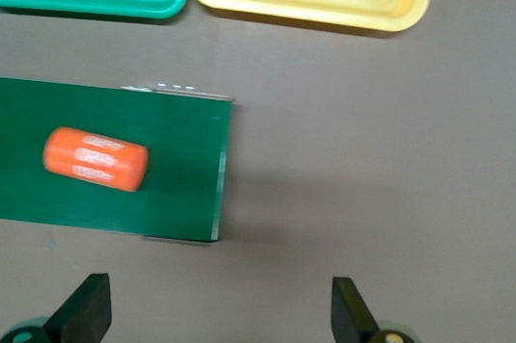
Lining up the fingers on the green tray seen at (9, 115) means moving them 23.1 centimetres left and 6.8 centimetres up.
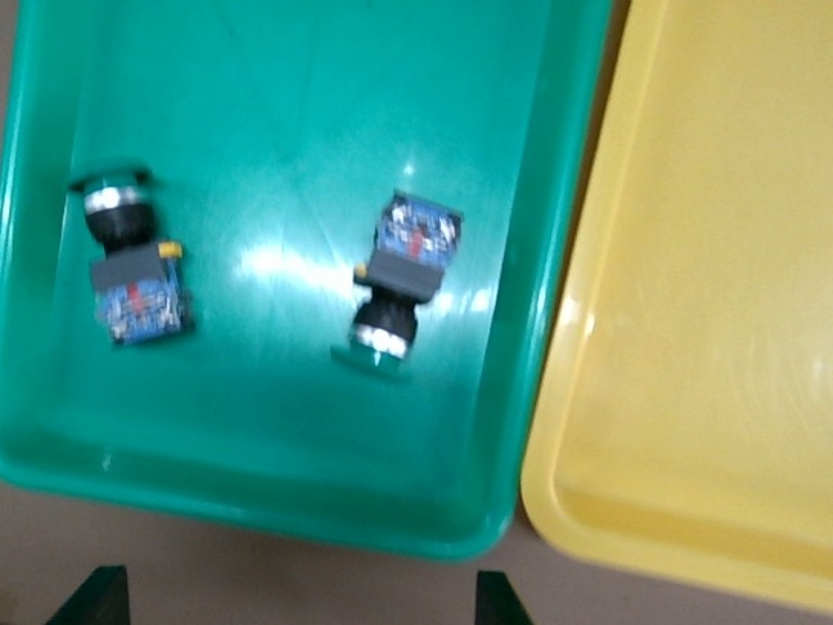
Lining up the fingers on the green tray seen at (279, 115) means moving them 2.0 centimetres left and 16.6 centimetres up.
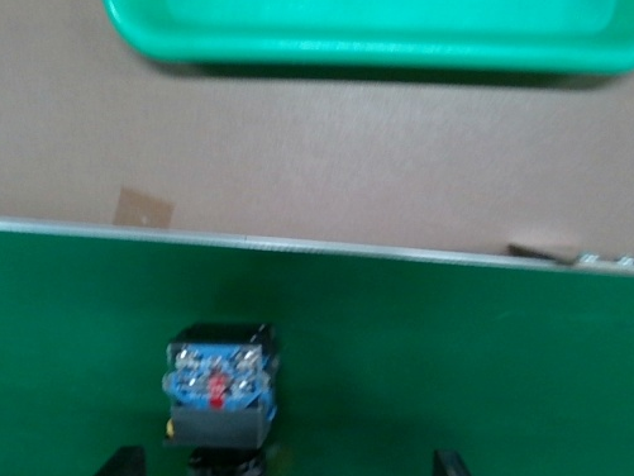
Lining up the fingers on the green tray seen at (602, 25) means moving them 14.0 centimetres right and 17.1 centimetres up.
